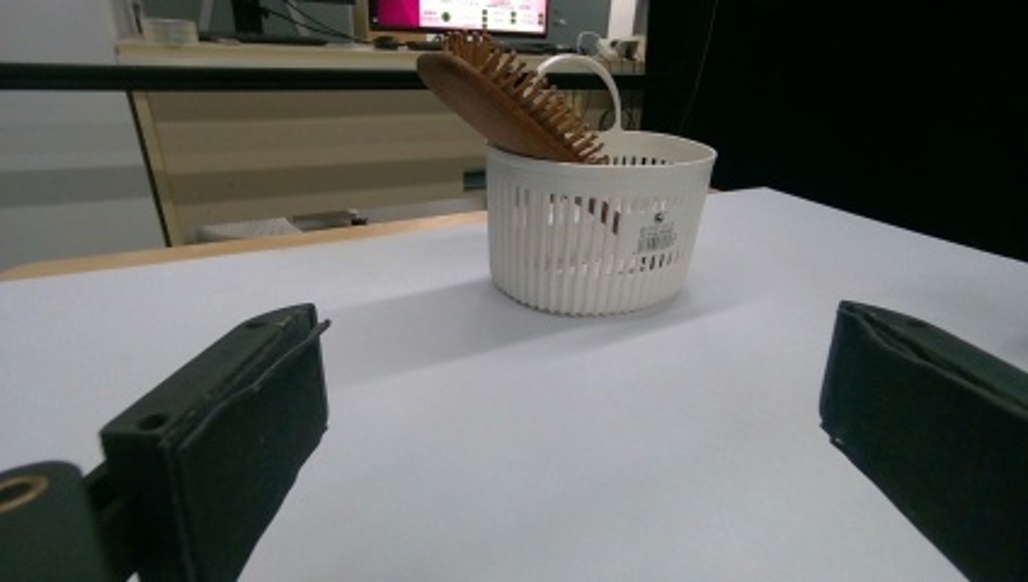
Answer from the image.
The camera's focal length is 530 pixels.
(1) Is the brown wooden hairbrush located at (500, 95) more than 0.8 inches wide, edge to edge? Answer yes or no.
Solution: yes
(2) how far away is the handle located at (583, 61) from the camera in this shot
Give it in inches.
Solution: 14.8 inches
(3) please estimate depth for the brown wooden hairbrush located at (500, 95)
Give it in inches.
Solution: 10.8 inches
(4) Any idea how far the basket located at (595, 224) is from the handle located at (583, 61)? Give it in inches.
Solution: 5.5 inches
(5) Give the true size of the brown wooden hairbrush located at (500, 95) along its longest axis. Give it in inches.
Solution: 3.8 inches
